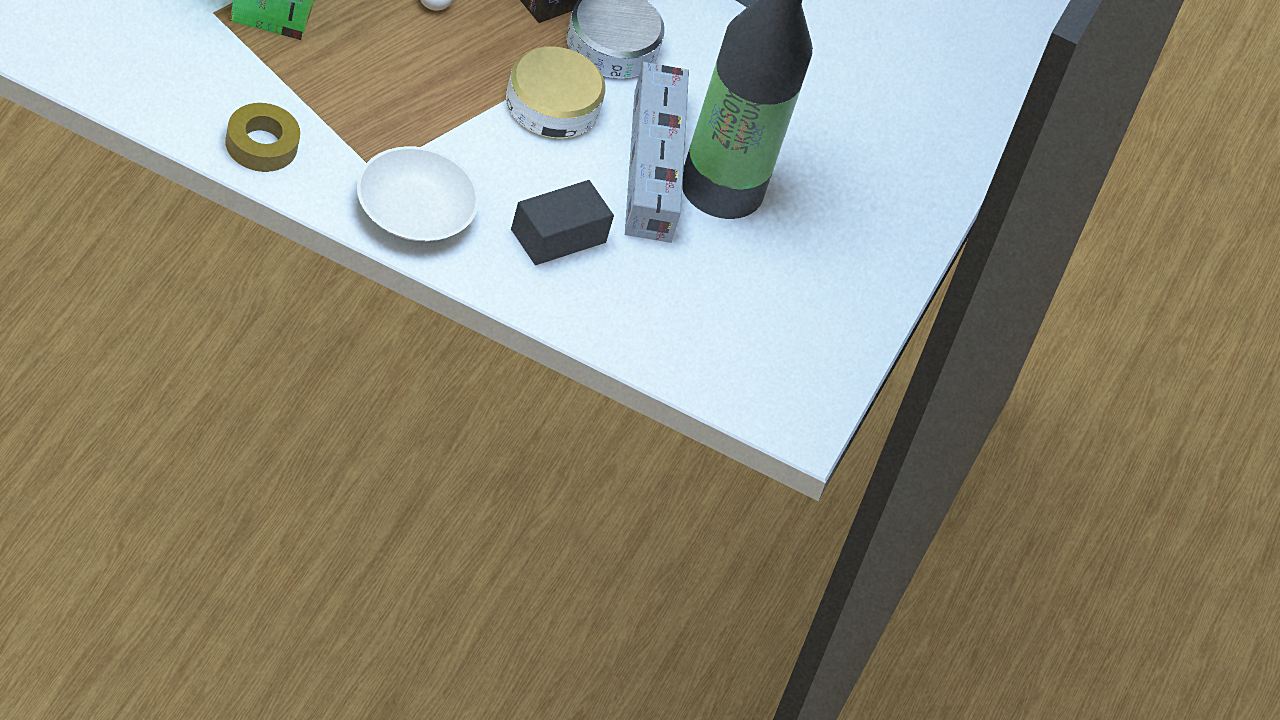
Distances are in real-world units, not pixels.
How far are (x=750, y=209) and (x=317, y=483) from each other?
102.1 cm

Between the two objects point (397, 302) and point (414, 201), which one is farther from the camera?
point (397, 302)

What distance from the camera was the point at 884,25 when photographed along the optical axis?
139.86 inches

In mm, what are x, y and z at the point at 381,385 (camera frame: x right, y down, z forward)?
(-293, 29, 4343)

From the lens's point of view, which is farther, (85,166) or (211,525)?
(85,166)

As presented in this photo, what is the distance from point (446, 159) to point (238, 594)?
95.5 cm

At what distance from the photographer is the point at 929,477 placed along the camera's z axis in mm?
3636

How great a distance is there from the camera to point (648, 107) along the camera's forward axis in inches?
132.69

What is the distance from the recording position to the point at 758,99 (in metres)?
3.244

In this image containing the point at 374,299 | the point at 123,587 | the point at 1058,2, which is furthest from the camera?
the point at 374,299

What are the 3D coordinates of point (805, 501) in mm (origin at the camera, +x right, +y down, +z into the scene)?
(188, 161, 4359)

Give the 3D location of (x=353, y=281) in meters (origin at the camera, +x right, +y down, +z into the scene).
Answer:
(-0.331, -0.091, 4.430)

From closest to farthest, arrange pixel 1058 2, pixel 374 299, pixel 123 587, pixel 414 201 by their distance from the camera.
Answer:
pixel 414 201 < pixel 1058 2 < pixel 123 587 < pixel 374 299

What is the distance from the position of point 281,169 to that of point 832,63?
0.539m

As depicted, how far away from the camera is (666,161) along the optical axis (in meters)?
3.334

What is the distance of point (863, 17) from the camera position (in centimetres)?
355.4

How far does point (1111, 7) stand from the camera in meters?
2.922

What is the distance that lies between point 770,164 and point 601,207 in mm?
155

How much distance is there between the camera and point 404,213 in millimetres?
3288

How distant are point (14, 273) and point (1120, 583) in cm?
130.5

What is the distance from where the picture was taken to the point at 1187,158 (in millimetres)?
4824

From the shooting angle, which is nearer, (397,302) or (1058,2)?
(1058,2)

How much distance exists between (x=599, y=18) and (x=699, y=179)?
0.646 ft
